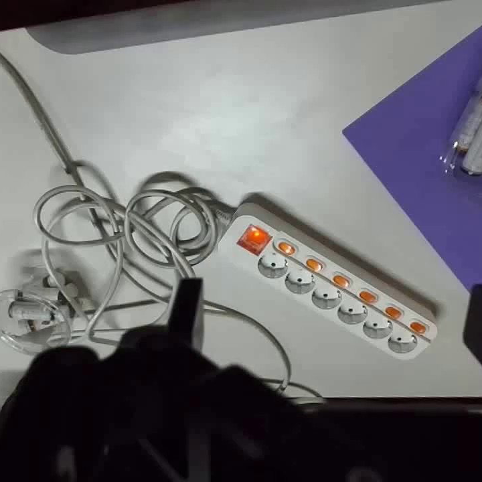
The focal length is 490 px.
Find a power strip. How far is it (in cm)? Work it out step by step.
Location: (306, 272)
Edges: (229, 225), (428, 345)
Size in pixels = sqrt((428 - 229)^2 + (345 - 225)^2) = 232 px
Real size: about 31.5 cm
Distance = focal length * real size / size in pixels = 490 * 31.5 / 232 = 66.5 cm
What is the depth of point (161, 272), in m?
0.703
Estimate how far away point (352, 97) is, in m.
0.543
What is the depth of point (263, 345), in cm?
75.3
